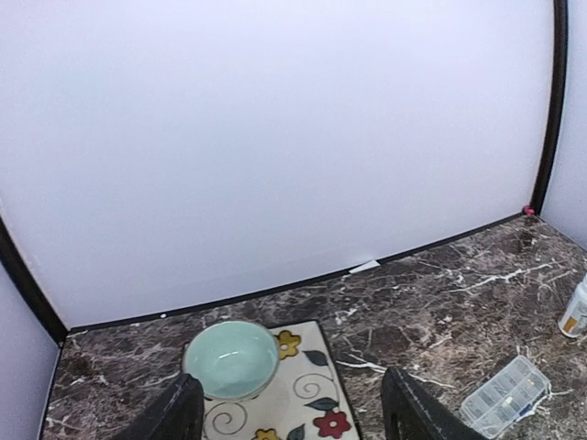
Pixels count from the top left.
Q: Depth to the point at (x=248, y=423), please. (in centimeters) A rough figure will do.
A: 32
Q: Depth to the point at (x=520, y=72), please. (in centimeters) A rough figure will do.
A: 50
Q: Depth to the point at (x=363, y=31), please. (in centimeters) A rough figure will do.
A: 40
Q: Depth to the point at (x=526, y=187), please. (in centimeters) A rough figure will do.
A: 66
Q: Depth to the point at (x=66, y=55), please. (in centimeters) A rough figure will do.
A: 31
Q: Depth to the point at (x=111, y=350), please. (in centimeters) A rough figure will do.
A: 44
